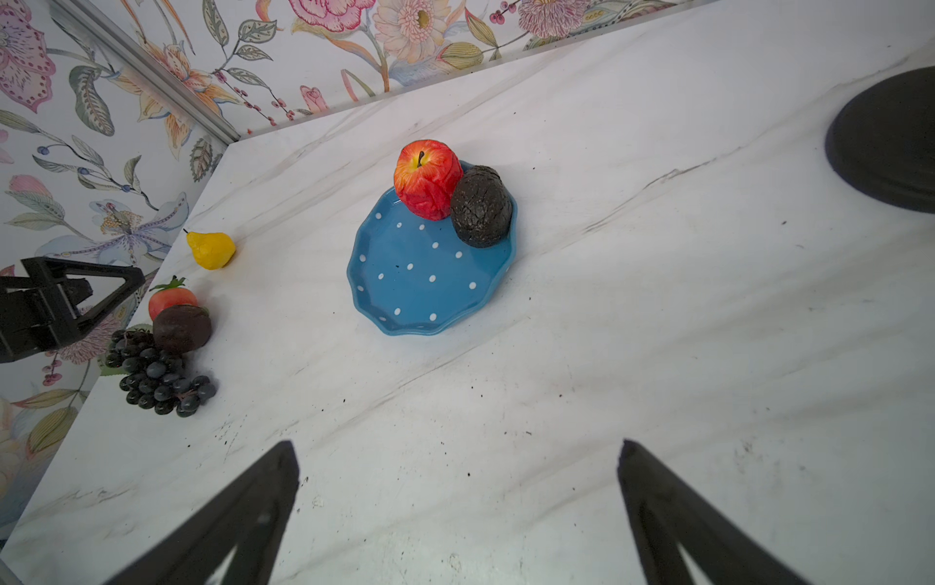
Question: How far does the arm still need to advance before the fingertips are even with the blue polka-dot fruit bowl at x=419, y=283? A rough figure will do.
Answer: 24 cm

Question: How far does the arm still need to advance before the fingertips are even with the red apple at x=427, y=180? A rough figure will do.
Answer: 26 cm

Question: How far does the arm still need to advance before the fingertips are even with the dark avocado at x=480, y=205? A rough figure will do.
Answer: 22 cm

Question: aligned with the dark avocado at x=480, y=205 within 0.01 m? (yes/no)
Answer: no

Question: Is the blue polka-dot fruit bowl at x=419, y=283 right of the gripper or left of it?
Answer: left

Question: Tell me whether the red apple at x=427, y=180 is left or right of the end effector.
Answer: left

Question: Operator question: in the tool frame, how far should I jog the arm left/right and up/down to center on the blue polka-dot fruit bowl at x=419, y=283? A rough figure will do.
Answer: 4 cm to the left, then 7 cm down

